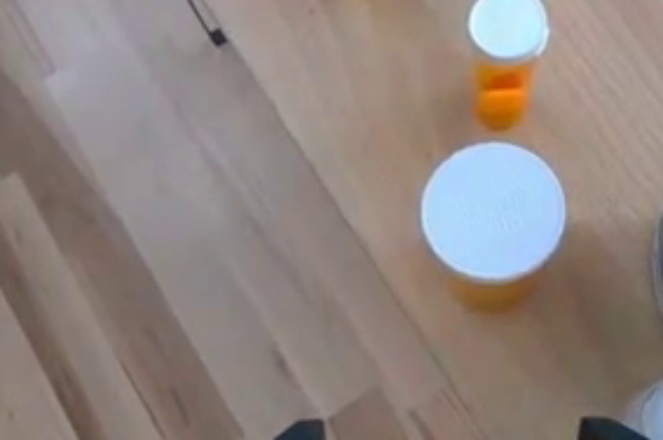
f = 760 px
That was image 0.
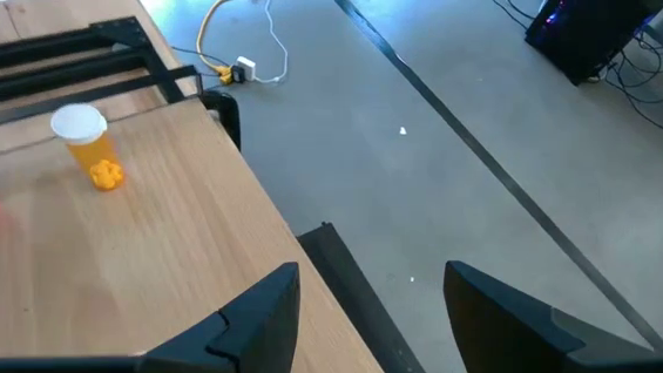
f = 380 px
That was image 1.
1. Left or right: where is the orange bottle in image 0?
right
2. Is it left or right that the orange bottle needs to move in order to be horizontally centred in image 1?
right
